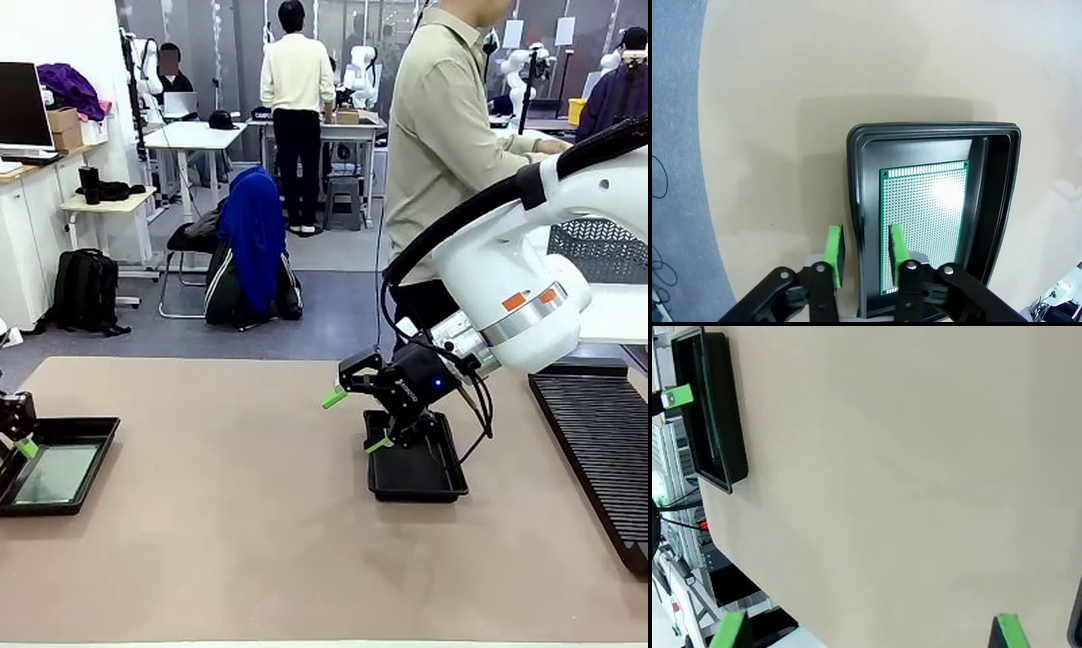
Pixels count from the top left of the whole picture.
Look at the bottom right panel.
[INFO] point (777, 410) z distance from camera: 40.4 cm
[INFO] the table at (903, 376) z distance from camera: 26.5 cm
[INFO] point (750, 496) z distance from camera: 51.4 cm
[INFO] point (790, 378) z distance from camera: 37.0 cm
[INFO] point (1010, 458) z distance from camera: 22.1 cm
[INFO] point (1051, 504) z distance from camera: 20.8 cm
